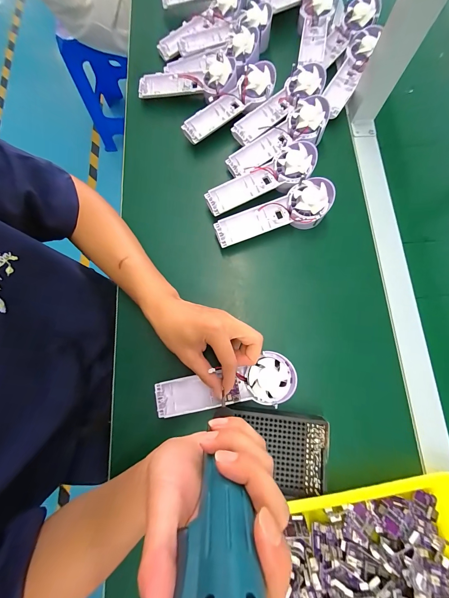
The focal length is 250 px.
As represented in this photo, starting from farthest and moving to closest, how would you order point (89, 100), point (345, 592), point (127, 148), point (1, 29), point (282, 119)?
point (1, 29) > point (89, 100) > point (127, 148) > point (282, 119) > point (345, 592)

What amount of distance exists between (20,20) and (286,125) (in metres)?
2.198

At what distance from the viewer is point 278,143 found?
0.393 metres

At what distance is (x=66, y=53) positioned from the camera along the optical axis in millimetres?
884

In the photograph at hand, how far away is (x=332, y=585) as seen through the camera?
28.5 centimetres

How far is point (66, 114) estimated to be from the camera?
2025mm

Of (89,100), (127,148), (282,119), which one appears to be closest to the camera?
(282,119)

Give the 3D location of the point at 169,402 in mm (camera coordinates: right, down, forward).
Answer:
(-70, 131, 337)

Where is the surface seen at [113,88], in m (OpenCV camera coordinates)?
(-0.571, -1.098, 1.240)

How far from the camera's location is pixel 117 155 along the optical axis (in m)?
1.259

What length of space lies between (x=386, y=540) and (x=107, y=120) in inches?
61.22

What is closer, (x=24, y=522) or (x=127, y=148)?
(x=24, y=522)

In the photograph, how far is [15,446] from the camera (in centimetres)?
29.5

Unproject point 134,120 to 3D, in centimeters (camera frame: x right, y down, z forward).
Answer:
(-16.5, -33.2, 44.5)

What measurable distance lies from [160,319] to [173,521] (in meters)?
0.192

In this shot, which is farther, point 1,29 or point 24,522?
point 1,29

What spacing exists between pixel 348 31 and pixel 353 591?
0.810m

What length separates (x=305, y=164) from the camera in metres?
0.354

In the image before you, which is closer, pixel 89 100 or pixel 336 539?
pixel 336 539

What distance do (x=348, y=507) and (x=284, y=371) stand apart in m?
0.165

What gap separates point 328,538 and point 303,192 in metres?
0.435

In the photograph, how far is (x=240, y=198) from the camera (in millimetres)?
379

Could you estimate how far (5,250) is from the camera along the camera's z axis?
25.5cm
